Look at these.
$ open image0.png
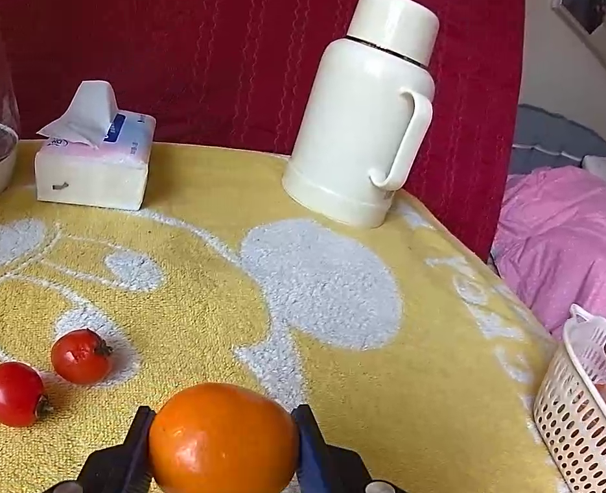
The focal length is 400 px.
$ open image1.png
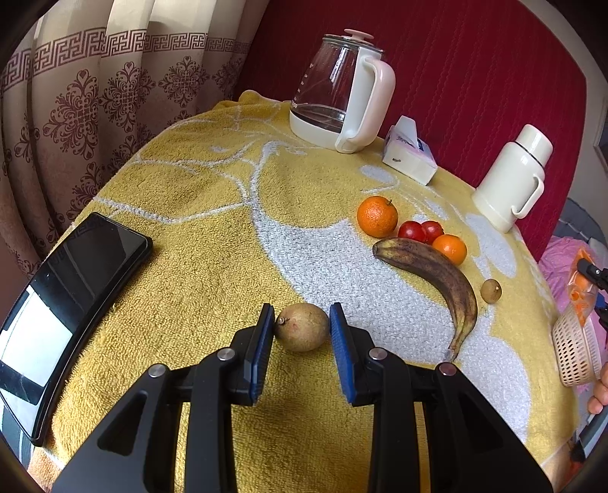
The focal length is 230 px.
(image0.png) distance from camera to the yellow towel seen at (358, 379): 9.1 inches
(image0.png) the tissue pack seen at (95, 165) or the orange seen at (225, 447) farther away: The tissue pack
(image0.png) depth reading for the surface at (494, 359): 11.9 inches
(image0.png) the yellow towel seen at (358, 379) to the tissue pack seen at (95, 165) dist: 9.7 inches
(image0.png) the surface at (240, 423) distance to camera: 3.6 inches
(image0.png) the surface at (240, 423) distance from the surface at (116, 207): 10.2 inches
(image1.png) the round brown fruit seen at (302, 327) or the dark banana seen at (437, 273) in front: The round brown fruit
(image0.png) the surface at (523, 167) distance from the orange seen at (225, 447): 67.6 inches
